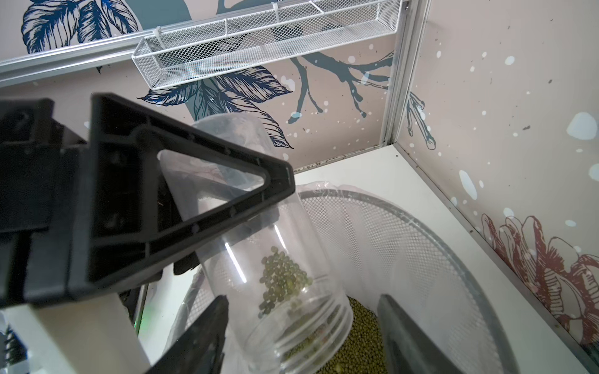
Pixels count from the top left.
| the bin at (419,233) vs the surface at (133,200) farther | the bin at (419,233) |
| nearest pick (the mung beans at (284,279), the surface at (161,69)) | the mung beans at (284,279) |
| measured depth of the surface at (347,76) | 54.1 cm |
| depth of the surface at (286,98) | 54.3 cm |
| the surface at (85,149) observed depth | 7.3 cm |
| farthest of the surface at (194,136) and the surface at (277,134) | the surface at (277,134) |
